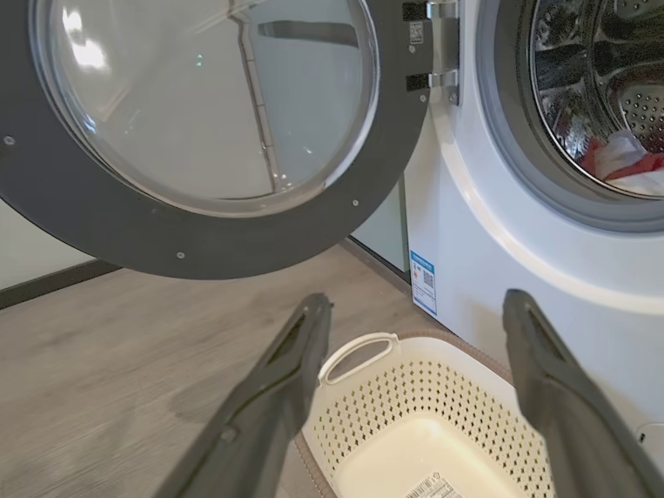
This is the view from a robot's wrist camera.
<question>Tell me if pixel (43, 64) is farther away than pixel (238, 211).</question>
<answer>no</answer>
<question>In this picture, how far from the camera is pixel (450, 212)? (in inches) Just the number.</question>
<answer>23.4</answer>
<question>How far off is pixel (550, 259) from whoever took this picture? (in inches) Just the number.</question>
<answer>18.8</answer>
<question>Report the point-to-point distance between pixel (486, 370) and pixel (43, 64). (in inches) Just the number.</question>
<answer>20.6</answer>
